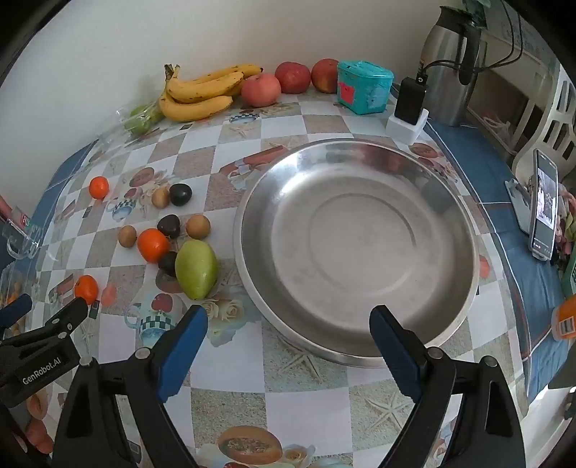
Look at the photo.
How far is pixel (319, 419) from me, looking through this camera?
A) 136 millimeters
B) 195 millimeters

A

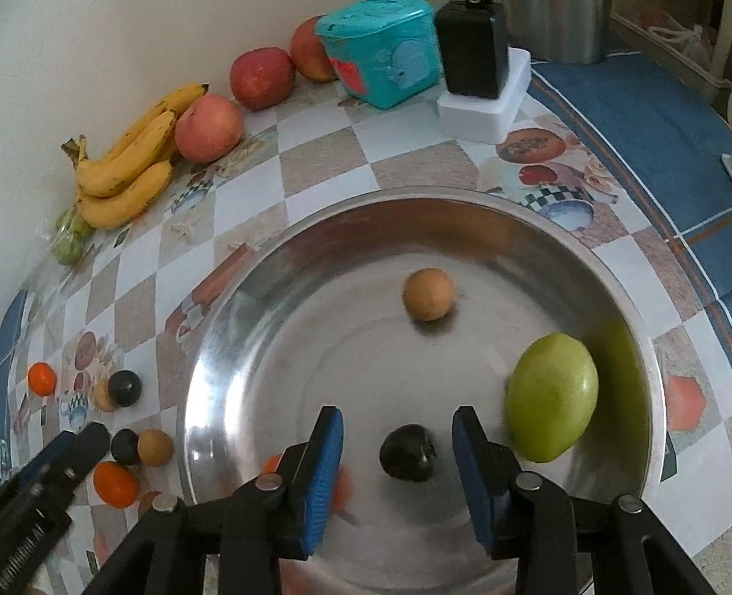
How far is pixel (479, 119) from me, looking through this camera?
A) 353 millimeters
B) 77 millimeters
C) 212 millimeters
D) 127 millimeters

C

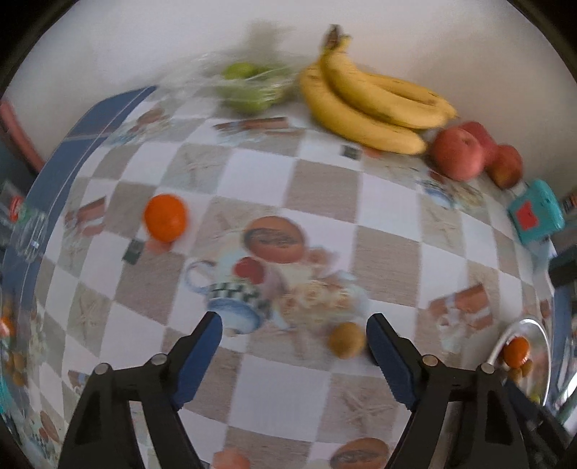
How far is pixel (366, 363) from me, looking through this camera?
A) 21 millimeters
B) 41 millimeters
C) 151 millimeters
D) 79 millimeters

C

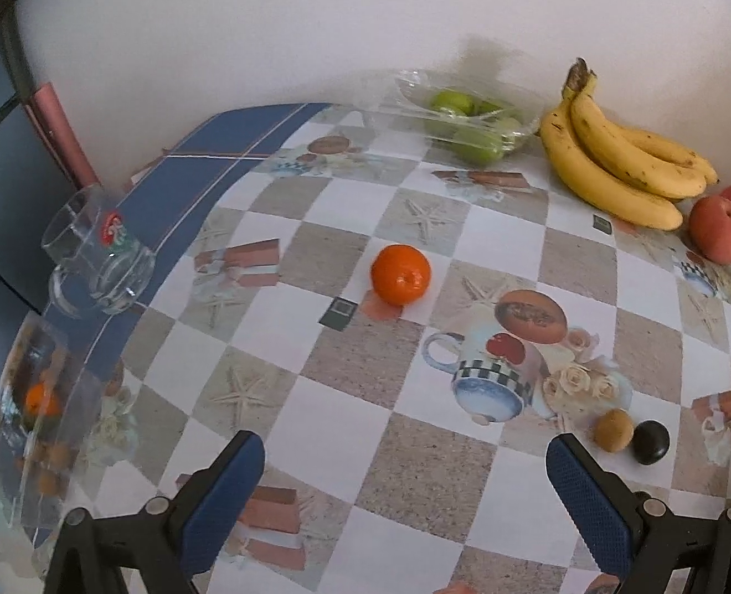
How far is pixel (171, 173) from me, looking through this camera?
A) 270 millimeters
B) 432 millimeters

B

